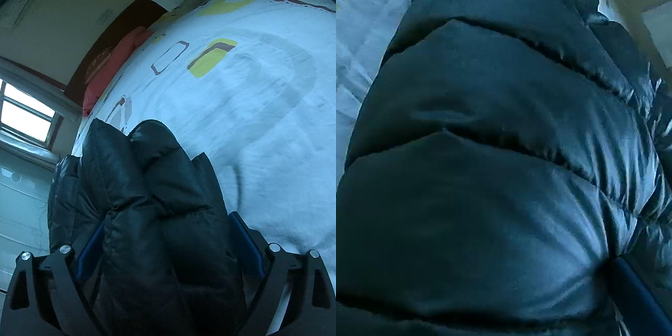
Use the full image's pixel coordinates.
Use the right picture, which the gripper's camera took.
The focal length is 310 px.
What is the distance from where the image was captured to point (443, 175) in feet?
0.233

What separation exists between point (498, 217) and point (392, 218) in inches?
0.97

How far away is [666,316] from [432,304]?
0.202ft

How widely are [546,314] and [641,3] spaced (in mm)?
1549

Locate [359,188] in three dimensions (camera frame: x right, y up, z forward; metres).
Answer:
(-0.037, -0.005, 0.073)

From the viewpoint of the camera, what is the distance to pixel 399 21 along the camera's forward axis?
0.449ft

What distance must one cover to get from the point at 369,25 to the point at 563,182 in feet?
0.360

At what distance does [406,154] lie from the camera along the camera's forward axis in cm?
7.3

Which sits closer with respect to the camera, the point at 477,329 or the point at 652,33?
the point at 477,329

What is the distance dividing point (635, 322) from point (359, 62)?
5.53 inches

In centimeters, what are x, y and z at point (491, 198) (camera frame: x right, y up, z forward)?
(-0.3, -0.7, 7.2)

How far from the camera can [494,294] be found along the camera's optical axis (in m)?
0.066

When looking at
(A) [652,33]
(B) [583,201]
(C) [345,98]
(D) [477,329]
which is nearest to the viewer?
(D) [477,329]

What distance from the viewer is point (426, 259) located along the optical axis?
0.066 meters

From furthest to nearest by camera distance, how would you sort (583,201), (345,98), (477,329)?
1. (345,98)
2. (583,201)
3. (477,329)

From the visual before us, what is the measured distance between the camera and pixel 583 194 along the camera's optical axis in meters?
0.087

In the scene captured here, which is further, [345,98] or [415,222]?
[345,98]

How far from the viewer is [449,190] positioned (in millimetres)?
70

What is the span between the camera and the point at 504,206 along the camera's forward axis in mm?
72

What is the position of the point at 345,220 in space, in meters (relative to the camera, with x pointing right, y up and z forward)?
(-0.040, -0.013, 0.072)

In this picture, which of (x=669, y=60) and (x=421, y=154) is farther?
(x=669, y=60)

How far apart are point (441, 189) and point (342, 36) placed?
3.51 inches

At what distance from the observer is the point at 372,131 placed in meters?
0.080
